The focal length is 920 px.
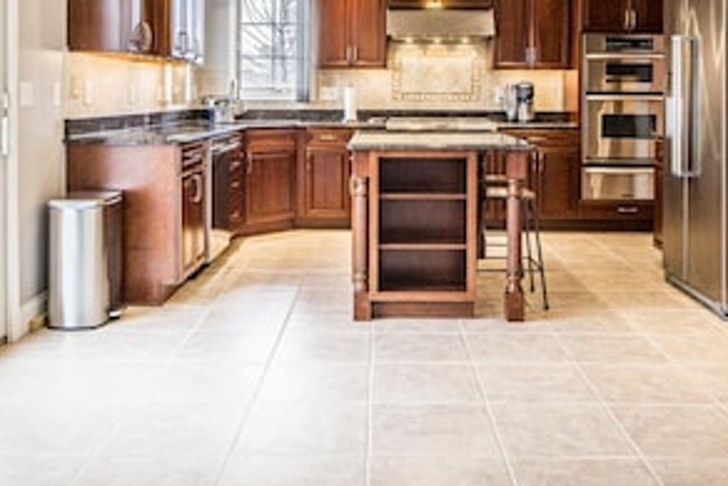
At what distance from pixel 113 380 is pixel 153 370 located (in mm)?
179

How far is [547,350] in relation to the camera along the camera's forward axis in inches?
164

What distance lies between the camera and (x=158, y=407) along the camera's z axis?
3.50m

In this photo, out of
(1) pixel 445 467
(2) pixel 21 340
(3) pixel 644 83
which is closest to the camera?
(1) pixel 445 467

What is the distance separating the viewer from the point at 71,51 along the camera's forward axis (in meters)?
4.99

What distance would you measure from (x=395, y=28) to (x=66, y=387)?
487 centimetres

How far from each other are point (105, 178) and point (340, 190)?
304 cm

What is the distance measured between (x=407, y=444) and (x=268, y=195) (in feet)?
15.9

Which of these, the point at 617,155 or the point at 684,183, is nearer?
the point at 684,183

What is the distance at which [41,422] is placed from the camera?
3.37 metres

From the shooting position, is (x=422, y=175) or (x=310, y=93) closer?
(x=422, y=175)

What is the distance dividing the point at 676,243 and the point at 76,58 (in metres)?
3.56

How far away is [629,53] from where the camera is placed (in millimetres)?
7404

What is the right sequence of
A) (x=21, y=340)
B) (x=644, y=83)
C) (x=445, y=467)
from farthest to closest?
(x=644, y=83) > (x=21, y=340) > (x=445, y=467)

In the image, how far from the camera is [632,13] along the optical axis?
7.36 metres

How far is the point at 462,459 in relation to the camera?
2.91m

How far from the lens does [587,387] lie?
11.8ft

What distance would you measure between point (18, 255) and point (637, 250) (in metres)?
4.37

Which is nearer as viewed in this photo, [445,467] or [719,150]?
[445,467]

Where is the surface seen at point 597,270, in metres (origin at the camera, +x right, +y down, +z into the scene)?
(1.57, 0.18, 6.08)

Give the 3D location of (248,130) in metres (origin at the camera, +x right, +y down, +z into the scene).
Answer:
(-0.91, -0.91, 7.43)

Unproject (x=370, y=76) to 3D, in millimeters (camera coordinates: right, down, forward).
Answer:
(65, -1528, 8311)

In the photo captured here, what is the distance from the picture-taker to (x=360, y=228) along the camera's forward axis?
4741 mm
